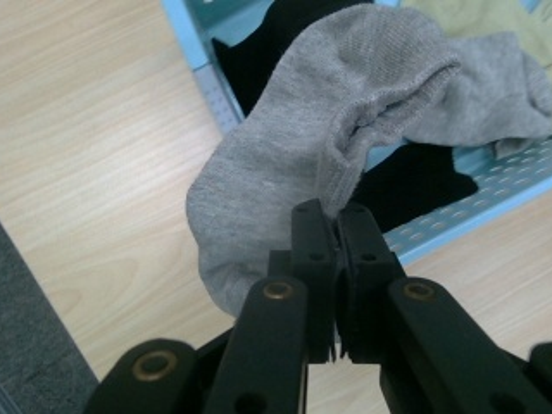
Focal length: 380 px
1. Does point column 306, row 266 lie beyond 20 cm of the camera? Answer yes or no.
No.
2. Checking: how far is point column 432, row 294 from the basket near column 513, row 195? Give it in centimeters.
18.1 cm.
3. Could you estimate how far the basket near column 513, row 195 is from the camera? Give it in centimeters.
21.1 cm.
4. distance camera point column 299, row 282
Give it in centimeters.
7.4 cm.
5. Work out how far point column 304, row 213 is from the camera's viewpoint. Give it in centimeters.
10.7 cm.
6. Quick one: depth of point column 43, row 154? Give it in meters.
0.276 m.
